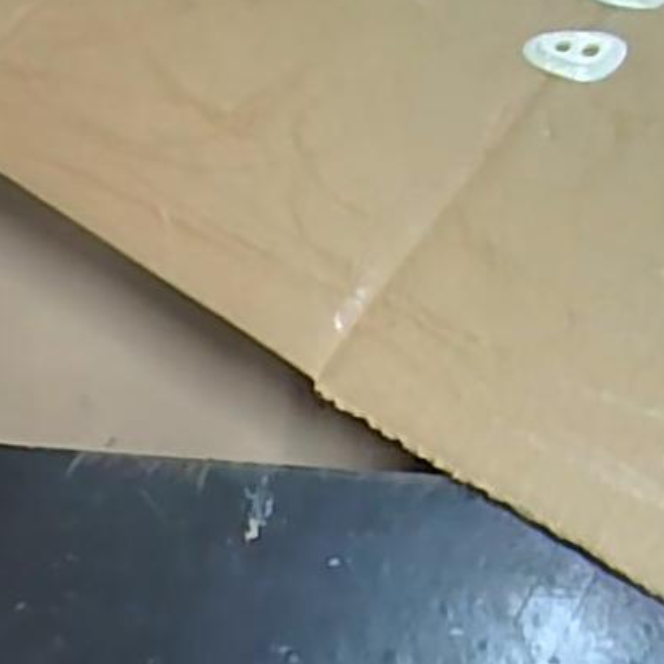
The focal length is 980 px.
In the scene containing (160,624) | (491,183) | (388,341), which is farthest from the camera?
(491,183)

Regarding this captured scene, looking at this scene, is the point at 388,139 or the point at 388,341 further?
the point at 388,139

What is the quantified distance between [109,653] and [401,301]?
0.091 metres

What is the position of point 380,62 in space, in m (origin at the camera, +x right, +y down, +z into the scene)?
(0.012, -0.068, 0.242)

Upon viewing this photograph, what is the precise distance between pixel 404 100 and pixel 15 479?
0.408ft

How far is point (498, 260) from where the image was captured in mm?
221

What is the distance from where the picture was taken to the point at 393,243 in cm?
22.1

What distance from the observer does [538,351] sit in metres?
0.208

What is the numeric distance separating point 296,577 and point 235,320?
56 millimetres

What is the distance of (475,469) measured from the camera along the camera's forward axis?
19.5 cm

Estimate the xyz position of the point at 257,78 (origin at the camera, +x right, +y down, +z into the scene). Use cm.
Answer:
(-1.8, -6.2, 23.7)

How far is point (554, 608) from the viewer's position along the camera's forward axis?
18.4cm

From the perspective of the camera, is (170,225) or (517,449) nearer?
(517,449)

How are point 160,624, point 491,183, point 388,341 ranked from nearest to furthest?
point 160,624 → point 388,341 → point 491,183

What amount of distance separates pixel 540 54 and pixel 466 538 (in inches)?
5.03

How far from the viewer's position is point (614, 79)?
244 mm

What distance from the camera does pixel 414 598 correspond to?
185 millimetres

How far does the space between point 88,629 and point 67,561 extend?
14 mm

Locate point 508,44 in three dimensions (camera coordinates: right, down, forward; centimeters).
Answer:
(4.6, -7.5, 25.3)

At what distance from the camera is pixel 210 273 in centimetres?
21.3

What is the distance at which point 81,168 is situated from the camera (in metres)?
0.225

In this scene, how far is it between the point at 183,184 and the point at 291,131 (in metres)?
0.029

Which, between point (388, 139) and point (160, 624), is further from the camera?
point (388, 139)
